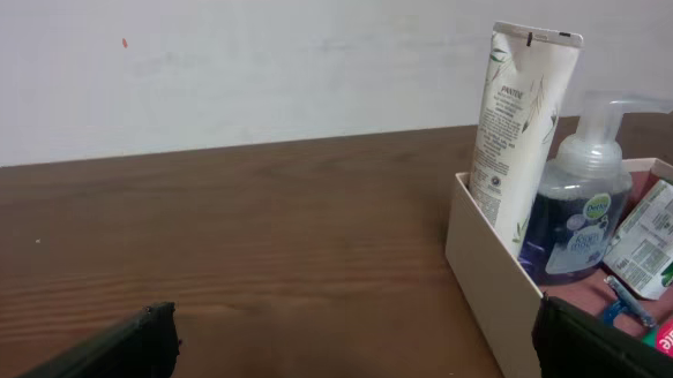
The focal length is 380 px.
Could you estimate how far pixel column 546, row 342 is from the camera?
0.083 metres

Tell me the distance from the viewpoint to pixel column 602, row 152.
0.265 metres

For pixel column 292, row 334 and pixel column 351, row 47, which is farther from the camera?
Pixel column 351, row 47

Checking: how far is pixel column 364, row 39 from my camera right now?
0.548 metres

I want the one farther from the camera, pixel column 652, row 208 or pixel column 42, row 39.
Pixel column 42, row 39

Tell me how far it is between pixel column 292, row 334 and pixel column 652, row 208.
0.312 metres

